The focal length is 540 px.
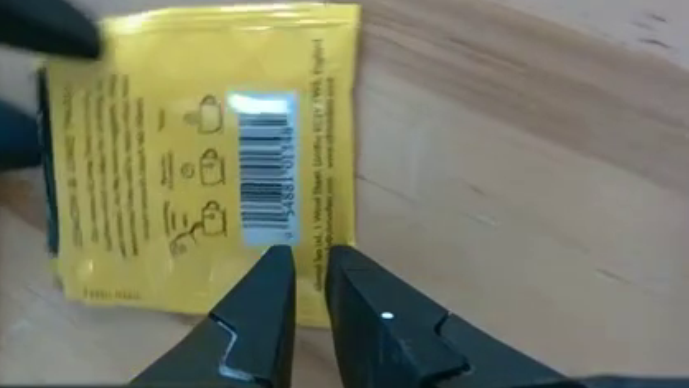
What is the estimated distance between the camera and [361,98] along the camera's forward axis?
10.0cm

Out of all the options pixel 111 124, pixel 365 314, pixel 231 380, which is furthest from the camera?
pixel 111 124

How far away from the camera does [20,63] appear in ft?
0.378

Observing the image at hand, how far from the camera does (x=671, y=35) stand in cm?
9.0

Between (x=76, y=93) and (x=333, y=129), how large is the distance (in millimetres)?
55

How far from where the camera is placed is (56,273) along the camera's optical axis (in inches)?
4.44

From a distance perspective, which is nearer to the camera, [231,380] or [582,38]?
[231,380]

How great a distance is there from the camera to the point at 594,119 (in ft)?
0.305

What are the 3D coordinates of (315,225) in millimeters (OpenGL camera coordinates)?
(-6, -6, -102)

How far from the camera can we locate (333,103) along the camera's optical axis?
0.326 ft

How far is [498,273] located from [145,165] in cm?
7.0

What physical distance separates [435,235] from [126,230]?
0.063m

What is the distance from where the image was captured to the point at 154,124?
4.09 inches

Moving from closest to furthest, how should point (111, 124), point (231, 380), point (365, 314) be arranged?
1. point (231, 380)
2. point (365, 314)
3. point (111, 124)

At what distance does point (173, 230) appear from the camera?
0.351ft

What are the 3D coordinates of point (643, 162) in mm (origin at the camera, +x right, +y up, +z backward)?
(47, 5, -92)

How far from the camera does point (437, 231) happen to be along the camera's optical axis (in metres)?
0.099

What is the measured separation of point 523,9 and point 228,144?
0.057 m

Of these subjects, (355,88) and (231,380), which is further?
(355,88)

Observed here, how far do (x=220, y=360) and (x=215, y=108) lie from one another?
0.181ft

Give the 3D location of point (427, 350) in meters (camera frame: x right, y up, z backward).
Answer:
(0.010, -0.019, -0.067)

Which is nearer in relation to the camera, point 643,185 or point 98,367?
point 643,185

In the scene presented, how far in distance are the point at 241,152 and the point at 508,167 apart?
0.048 m
